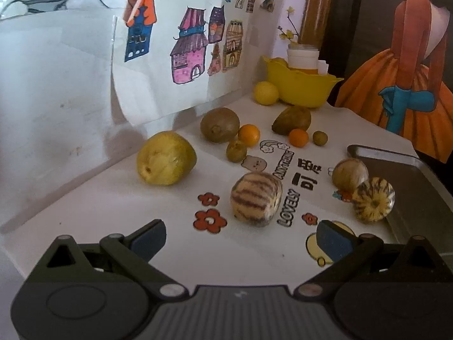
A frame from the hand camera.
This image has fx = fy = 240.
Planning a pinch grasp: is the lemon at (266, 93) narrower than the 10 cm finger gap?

Yes.

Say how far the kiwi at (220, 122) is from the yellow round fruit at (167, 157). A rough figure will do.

My estimate is 13 cm.

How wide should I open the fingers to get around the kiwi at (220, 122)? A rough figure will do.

6 cm wide.

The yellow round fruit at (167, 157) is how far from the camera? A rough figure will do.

That's 22 cm.

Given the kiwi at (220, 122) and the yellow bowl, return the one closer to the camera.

The closer one is the kiwi.

